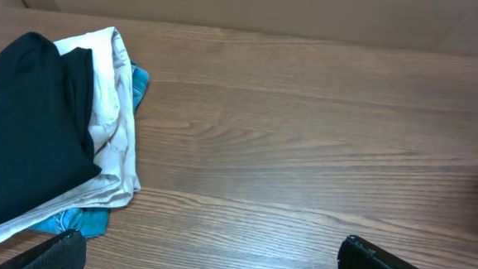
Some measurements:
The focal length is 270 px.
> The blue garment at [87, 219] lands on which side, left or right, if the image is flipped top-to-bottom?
left
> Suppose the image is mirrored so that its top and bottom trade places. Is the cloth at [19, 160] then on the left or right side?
left
